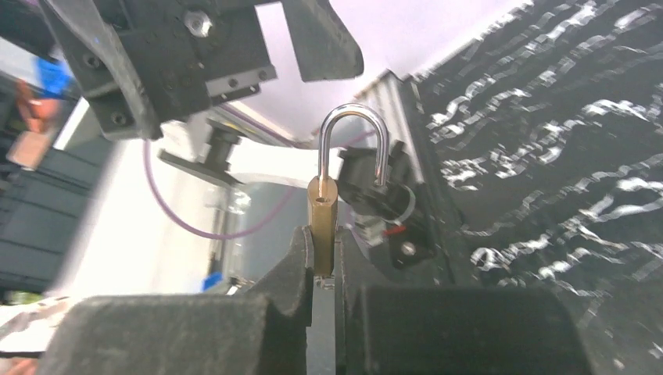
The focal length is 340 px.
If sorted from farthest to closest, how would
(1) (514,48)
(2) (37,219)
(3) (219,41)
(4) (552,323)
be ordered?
(2) (37,219) > (1) (514,48) > (3) (219,41) > (4) (552,323)

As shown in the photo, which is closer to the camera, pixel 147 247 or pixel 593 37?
pixel 593 37

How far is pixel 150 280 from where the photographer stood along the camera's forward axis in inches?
81.35

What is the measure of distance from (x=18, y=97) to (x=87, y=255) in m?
1.26

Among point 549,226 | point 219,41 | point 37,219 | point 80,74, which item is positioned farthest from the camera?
point 37,219

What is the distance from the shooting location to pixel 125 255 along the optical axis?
6.618 feet

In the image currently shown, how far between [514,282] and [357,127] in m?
0.44

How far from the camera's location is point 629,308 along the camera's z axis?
316 mm

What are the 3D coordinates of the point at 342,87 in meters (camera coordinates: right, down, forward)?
(0.023, -0.227, 0.739)

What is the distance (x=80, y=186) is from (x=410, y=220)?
85.66 inches

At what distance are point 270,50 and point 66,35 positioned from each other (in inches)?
20.80

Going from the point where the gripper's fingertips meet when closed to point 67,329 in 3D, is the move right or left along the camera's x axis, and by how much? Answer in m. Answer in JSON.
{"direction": "left", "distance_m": 0.017}

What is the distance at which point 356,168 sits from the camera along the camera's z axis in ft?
1.50

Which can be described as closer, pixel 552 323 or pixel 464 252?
pixel 552 323

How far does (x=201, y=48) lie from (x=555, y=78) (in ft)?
1.52

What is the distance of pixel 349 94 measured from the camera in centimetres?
75.9

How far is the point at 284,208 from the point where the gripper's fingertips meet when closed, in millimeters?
658

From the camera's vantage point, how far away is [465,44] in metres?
0.60

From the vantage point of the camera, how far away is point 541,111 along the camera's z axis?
1.484 feet

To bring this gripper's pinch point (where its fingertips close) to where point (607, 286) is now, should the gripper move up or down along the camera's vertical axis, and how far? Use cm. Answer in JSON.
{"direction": "down", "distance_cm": 7.7}

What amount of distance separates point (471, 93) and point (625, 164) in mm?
243

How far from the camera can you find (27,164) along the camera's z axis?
6.065ft

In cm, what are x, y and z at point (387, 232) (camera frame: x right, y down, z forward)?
(9.0, 6.7, 55.0)

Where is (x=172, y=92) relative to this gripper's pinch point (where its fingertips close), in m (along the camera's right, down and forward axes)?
(-0.084, -0.074, 0.044)

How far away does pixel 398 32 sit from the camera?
64.4cm

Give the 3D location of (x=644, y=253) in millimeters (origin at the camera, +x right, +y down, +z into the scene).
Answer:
(302, 60, 324)

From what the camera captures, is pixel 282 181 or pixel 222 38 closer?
pixel 222 38
